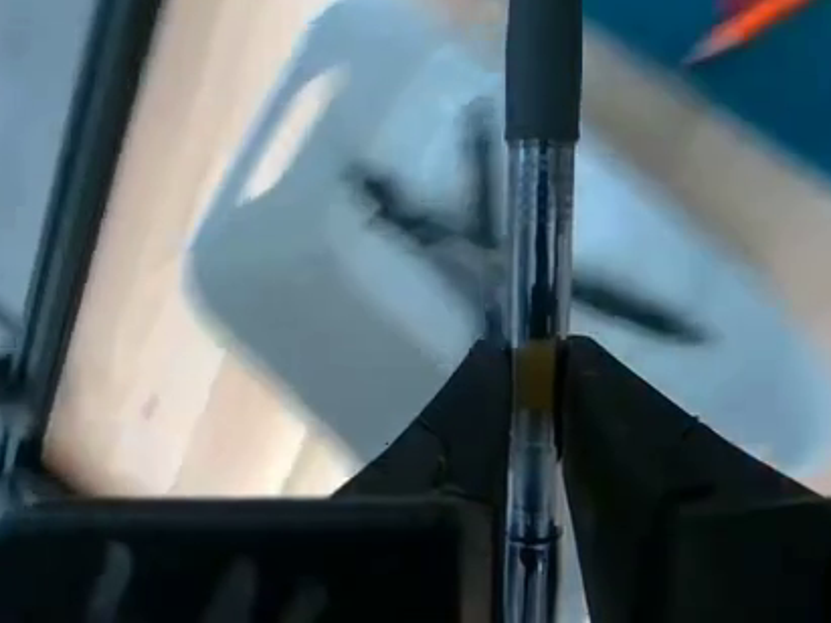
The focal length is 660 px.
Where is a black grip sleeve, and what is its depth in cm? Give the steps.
Position in the image: (544, 13)
Opposite edges: (508, 19), (581, 19)
Span in the image = 581 − 508 = 73 px
Physical span ≈ 1.1 cm
Depth = focal length × physical span ÷ span in the image = 660 × 1.1 ÷ 73 = 9.9 cm
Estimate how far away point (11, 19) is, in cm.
147.4
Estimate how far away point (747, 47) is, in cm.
23.0
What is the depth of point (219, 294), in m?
0.25
